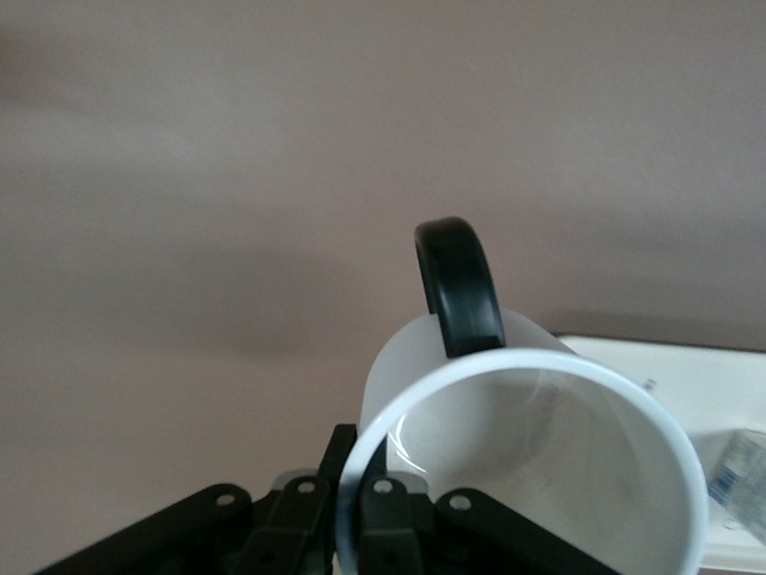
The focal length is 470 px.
Q: To grasp the black handle, what opening width is needed (centimetres)? Answer in a sentence.
A: Measured across, the black handle comes to 1.7 centimetres.
Q: Where along the depth axis is the cup, counting from the camera (centimetres)? Answer in a sentence.
A: From where the picture was taken, the cup is about 18.5 centimetres away.
Q: Before I go further, how long is the black handle (centimetres)? Answer in a sentence.
A: The true length of the black handle, not its pixel size, is 3.6 centimetres.
